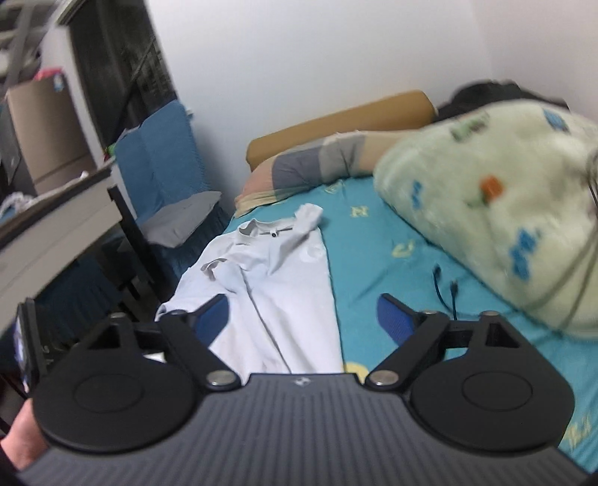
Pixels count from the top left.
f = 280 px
the surface at 390,93 distance from viewpoint	1072 mm
straight-line distance the surface at 129,234 to the surface at 116,252	568 mm
the surface at 116,252 distance from viewpoint	1282 mm
the surface at 243,171 distance to camera	1407 mm
far object the surface at 201,210 vs the surface at 129,234	the surface at 201,210
3D dist the surface at 243,171 to the surface at 201,210	381 mm
